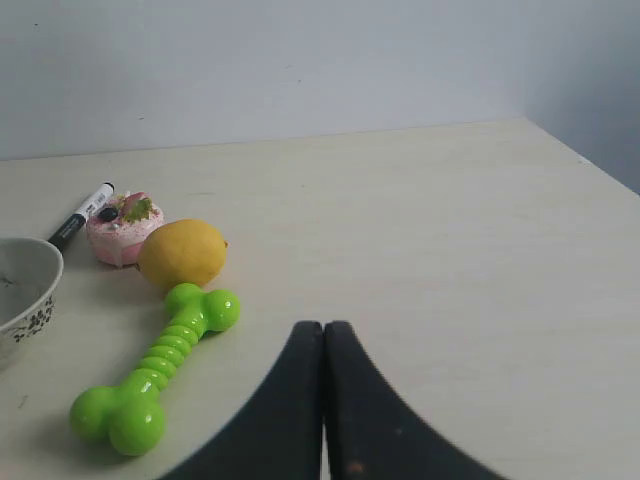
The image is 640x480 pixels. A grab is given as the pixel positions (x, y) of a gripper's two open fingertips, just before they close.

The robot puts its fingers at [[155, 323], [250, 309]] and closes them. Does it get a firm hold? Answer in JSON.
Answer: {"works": true}

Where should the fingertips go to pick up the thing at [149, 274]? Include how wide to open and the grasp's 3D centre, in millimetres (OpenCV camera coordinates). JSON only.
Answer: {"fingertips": [[151, 340], [241, 339]], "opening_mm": 65, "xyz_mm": [-88, 86, 359]}

